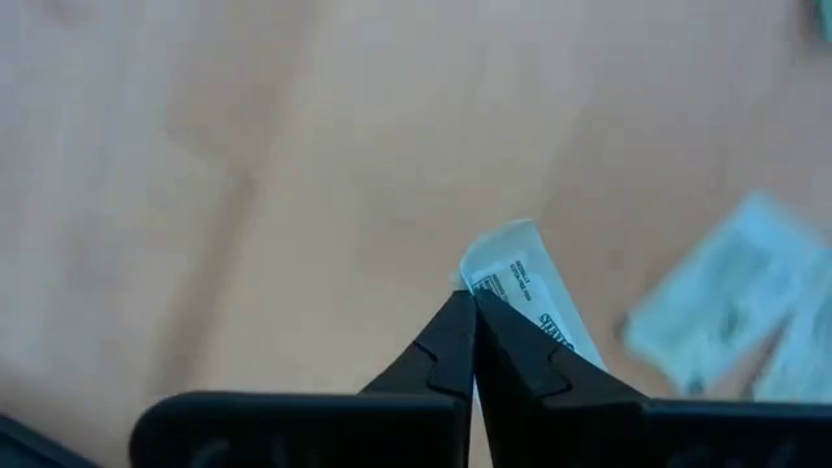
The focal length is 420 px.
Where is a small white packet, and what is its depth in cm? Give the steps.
Location: (718, 306)
Edges: (657, 366), (800, 223)
Span in pixels = sqrt((800 - 657)^2 + (366 - 223)^2) = 202 px
Actual span ≈ 6.3 cm
Depth = focal length * actual span / span in pixels = 420 * 6.3 / 202 = 13.1 cm
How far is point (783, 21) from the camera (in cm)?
12.2
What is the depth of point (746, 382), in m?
0.140
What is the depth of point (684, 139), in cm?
13.2
